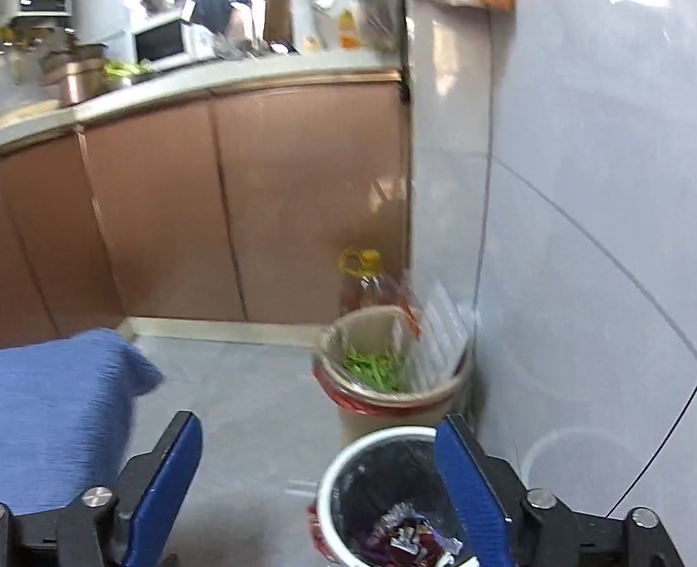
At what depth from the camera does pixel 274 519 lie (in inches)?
26.14

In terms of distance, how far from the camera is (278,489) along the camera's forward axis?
2.394 ft

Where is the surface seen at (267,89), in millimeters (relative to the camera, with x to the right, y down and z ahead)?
(-179, -454, 820)

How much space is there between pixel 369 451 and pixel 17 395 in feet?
1.559

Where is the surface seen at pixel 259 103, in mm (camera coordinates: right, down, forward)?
(-199, -427, 839)

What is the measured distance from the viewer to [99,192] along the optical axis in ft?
3.204

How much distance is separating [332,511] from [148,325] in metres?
1.007

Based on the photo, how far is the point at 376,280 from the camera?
0.908 meters

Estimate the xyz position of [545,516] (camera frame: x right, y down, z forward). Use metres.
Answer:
(0.041, 0.046, 0.062)

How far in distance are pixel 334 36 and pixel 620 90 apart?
48.88 inches

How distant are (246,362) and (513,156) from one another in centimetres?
90.3

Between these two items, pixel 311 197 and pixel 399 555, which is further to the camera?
pixel 311 197

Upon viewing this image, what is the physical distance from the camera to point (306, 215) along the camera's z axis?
95.9 cm

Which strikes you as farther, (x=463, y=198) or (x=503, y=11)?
(x=463, y=198)

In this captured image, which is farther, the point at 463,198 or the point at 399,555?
the point at 463,198

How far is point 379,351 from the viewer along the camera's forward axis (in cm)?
79.3

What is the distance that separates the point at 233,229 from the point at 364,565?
2.790 feet

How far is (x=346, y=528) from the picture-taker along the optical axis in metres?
0.466

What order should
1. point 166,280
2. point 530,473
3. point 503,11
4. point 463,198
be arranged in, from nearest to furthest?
point 530,473 < point 503,11 < point 463,198 < point 166,280

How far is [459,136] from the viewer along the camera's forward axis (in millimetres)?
661

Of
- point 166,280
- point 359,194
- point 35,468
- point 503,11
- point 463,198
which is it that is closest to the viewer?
point 35,468

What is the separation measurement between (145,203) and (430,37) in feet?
2.763

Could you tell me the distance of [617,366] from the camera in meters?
0.245
